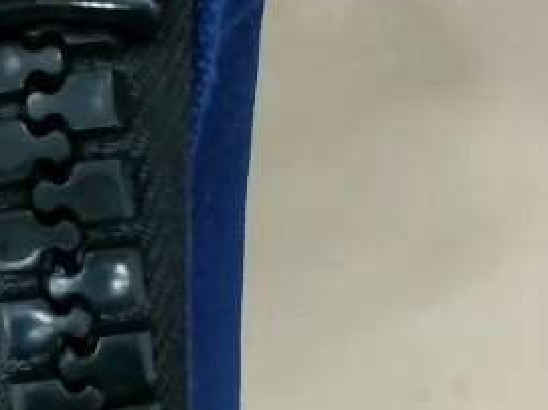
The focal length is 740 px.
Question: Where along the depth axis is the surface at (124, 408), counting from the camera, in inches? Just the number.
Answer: 2.7

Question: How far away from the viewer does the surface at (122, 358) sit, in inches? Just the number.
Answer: 2.6

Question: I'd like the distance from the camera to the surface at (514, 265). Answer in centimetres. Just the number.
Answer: 33.6

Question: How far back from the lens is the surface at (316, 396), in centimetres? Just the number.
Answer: 37.4

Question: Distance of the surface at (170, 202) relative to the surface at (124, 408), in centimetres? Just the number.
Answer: 2.1

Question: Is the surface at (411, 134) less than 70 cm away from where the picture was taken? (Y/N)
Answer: Y

